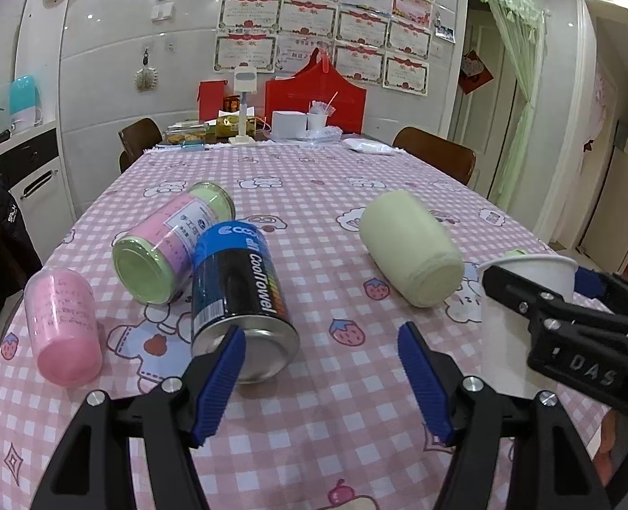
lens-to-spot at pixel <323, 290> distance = 10.1 in
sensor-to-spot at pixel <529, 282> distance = 4.2 in
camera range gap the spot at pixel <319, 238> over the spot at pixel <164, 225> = 5.1 in
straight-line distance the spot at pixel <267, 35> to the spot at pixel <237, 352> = 51.5 in
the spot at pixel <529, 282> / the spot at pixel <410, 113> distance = 58.6 in
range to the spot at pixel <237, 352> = 4.2 in
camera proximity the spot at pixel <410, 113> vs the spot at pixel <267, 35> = the spot at pixel <267, 35>
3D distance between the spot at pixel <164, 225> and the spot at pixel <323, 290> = 5.9 in
